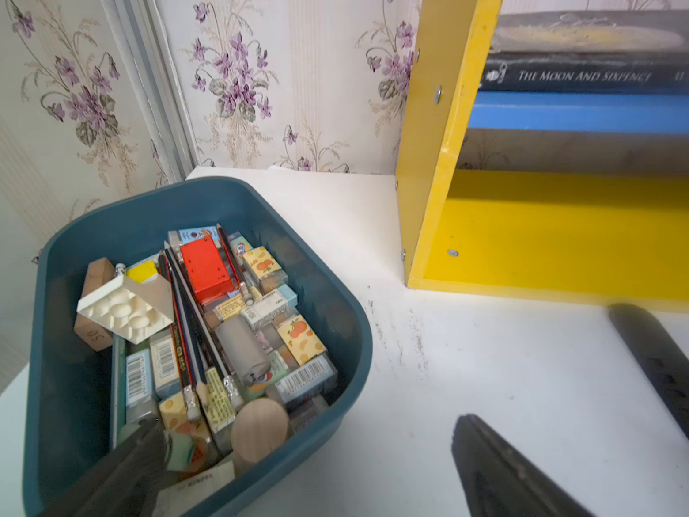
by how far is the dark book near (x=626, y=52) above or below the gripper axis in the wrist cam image up: 11.2 centimeters
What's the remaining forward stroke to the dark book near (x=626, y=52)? 14.1 centimeters
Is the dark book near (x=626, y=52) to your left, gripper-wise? no
